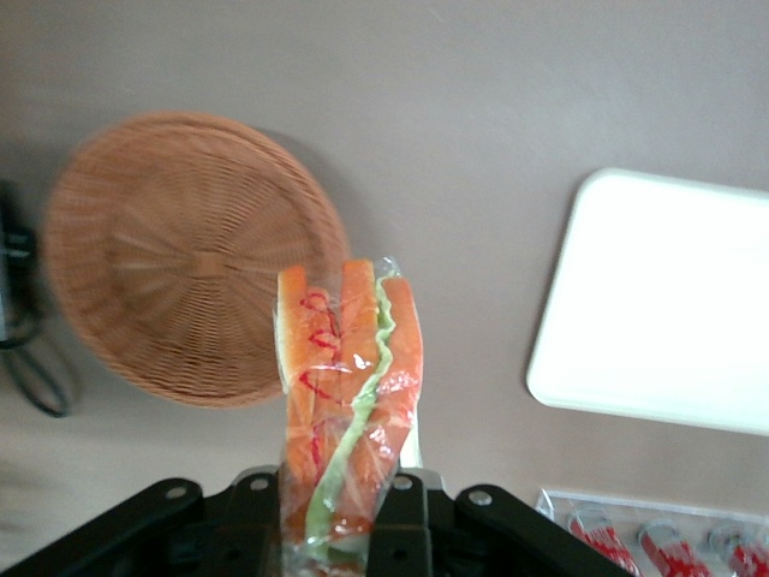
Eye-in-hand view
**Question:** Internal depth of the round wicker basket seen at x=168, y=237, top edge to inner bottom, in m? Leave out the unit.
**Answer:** 0.04

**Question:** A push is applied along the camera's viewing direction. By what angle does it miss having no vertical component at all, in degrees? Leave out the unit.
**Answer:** 72

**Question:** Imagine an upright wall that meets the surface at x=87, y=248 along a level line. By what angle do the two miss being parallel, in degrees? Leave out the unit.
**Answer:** 30

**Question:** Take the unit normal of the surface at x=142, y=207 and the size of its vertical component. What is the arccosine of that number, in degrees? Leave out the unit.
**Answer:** 1

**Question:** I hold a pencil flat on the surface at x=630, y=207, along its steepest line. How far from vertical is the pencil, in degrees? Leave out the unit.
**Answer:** 89

